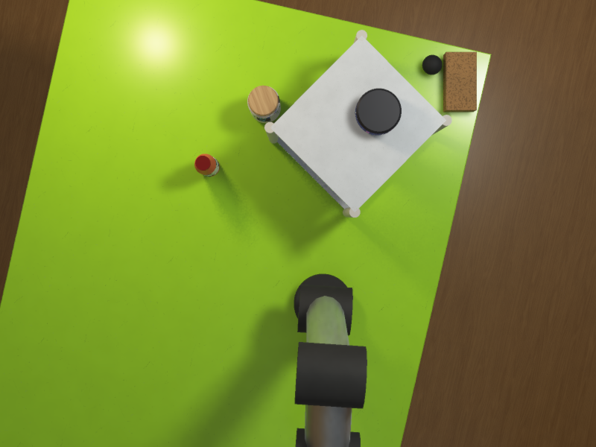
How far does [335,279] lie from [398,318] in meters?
0.169

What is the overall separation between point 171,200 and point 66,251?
10.06 inches

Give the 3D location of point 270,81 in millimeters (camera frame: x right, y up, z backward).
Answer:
(-59, 310, -1790)

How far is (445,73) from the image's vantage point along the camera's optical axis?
5.767ft

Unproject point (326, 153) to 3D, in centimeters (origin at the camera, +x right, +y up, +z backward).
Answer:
(5.5, 13.4, -156.0)

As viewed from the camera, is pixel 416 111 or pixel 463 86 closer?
pixel 416 111

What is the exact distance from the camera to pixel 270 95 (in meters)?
1.671

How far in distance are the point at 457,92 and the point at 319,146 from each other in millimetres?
383

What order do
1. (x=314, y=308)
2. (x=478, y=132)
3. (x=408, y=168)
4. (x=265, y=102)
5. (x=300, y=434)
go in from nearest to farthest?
(x=300, y=434) → (x=314, y=308) → (x=265, y=102) → (x=408, y=168) → (x=478, y=132)

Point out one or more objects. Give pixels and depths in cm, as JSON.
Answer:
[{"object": "jar", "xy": [264, 103], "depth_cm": 167.1}, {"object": "box", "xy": [460, 82], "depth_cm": 175.5}]

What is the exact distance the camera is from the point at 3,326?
1796mm

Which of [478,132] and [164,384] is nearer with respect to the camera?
[164,384]

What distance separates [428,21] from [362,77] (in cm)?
107.9

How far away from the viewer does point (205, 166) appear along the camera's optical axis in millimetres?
1659

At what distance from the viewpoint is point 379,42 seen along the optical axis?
5.870ft

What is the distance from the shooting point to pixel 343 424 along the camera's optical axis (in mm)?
1285

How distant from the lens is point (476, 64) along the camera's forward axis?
5.757ft

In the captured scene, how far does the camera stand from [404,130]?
5.115 feet
